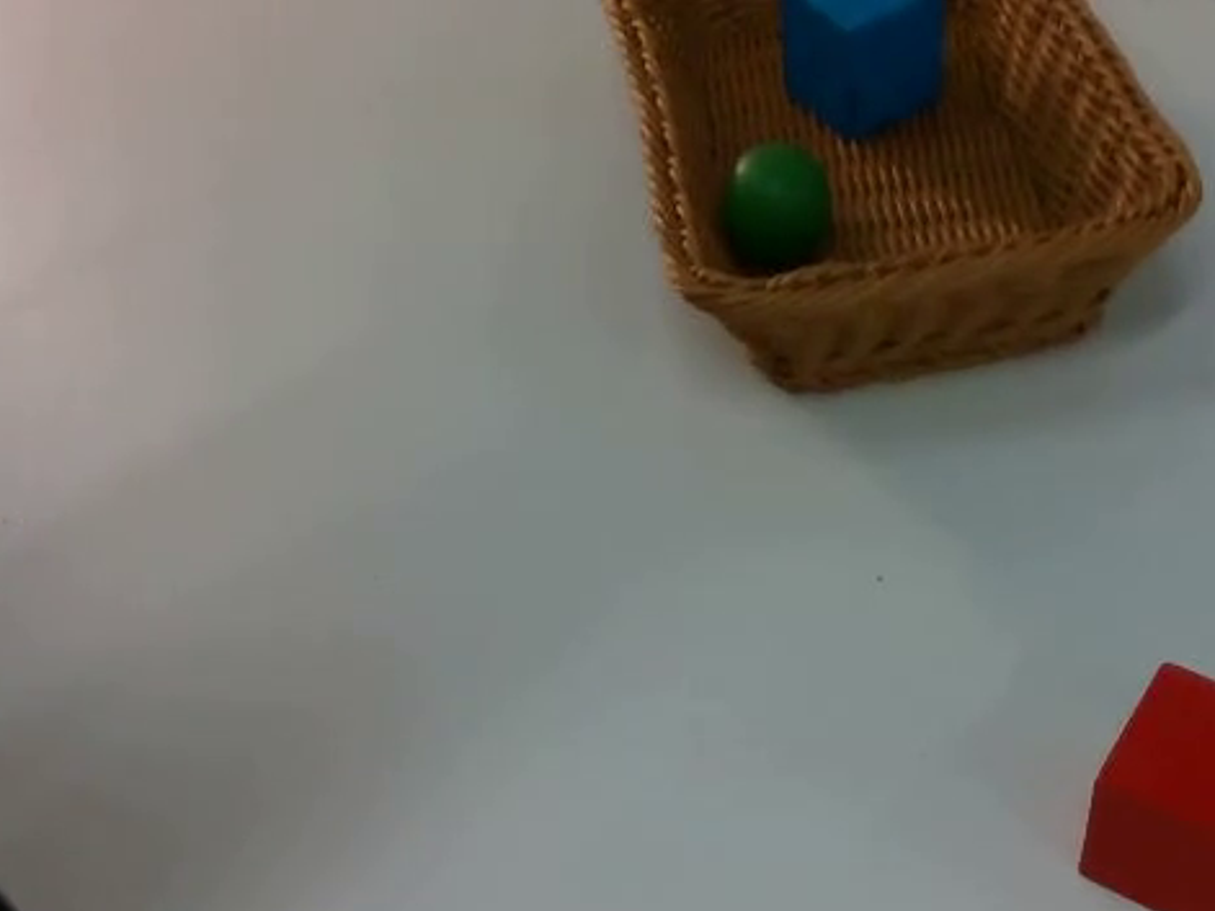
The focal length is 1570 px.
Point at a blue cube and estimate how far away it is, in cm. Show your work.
Pixel: (860, 52)
Edge pixels: (785, 67), (942, 67)
Apparent span = 942 - 785 = 157 px
Real span: about 6.7 cm
Distance from the camera = focal length * real span / apparent span = 1570 * 6.7 / 157 = 67.0 cm
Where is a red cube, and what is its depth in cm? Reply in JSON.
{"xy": [1205, 783], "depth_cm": 41.1}
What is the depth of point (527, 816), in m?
0.473
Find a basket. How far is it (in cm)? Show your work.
Pixel: (986, 267)
Edge pixels: (651, 192), (1200, 192)
Apparent span = 1200 - 651 = 549 px
Real span: about 19.6 cm
Distance from the camera = focal length * real span / apparent span = 1570 * 19.6 / 549 = 56.1 cm
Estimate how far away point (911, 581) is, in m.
0.530
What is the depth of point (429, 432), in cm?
58.9
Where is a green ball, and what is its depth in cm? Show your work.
Pixel: (780, 207)
Edge pixels: (723, 207), (831, 207)
Apparent span = 831 - 723 = 108 px
Real span: about 4.2 cm
Distance from the camera = focal length * real span / apparent span = 1570 * 4.2 / 108 = 61.1 cm
